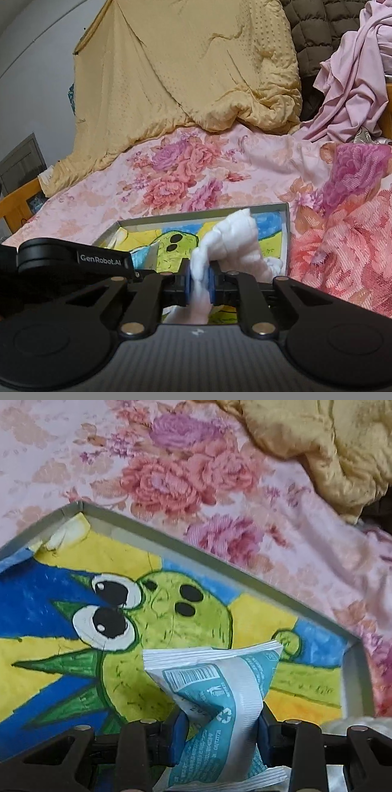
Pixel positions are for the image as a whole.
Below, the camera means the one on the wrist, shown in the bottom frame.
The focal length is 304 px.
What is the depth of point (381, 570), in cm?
38.6
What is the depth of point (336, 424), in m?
0.55
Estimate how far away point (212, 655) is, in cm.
14.3
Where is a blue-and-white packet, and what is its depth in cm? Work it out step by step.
Location: (218, 682)
Opposite edges: (212, 648), (222, 784)
Size in the image = √((222 - 212)² + (784 - 648)²) = 136 px
Real size ≈ 6.4 cm
Distance from the camera = focal length × real size / size in the image = 304 × 6.4 / 136 = 14.3 cm
